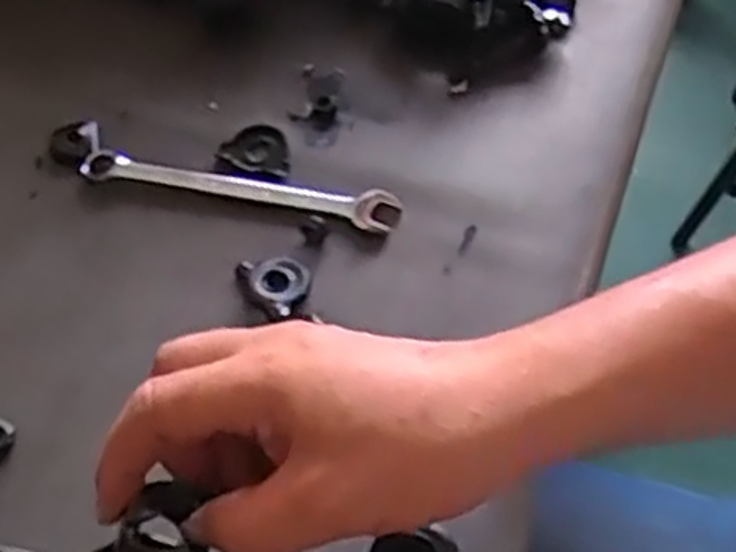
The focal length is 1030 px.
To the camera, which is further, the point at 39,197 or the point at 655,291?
the point at 39,197

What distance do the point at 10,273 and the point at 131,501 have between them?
19.7cm

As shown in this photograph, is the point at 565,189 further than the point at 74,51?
No

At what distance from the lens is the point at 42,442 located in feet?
1.50

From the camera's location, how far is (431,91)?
1.847 feet

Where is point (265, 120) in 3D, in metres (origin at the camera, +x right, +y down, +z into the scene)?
(-0.056, -0.085, 0.552)

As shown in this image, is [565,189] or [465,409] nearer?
[465,409]

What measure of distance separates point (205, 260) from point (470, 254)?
130mm

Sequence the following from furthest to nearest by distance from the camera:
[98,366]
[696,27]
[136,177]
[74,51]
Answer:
[696,27] > [74,51] > [136,177] > [98,366]

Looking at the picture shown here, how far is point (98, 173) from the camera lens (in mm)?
532

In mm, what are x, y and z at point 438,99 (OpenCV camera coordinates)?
(39, -97, 563)

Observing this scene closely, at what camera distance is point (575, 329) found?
0.35 meters

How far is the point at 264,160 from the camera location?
1.757 ft

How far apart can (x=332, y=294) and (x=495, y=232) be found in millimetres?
85

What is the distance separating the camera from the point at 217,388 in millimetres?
338

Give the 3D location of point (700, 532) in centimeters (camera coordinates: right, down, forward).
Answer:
(16.3, 12.6, 52.4)

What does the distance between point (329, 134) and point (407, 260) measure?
3.62 inches

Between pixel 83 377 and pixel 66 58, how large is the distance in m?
0.21

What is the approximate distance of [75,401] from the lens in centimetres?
47.1

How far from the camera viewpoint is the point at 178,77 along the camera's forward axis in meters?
0.57

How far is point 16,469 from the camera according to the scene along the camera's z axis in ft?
1.48

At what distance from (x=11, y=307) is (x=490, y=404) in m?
0.27

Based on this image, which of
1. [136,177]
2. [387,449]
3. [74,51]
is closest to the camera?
[387,449]
